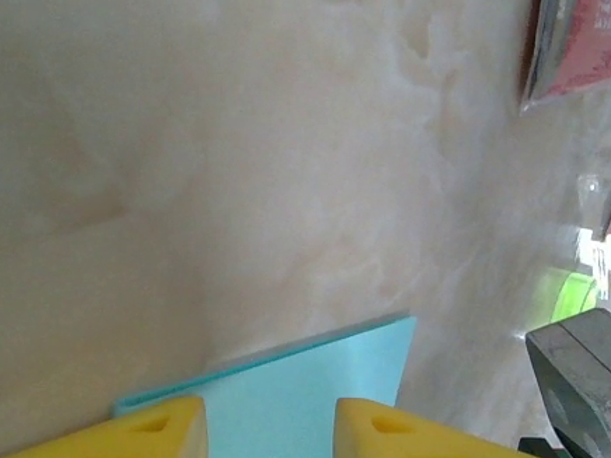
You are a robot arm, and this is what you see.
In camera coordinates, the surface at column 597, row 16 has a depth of 21 cm.
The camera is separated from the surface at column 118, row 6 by 7 cm.
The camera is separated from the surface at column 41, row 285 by 7 cm.
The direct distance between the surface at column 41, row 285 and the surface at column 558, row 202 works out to 24 cm.
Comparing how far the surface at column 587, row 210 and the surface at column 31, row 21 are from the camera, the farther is the surface at column 587, row 210.
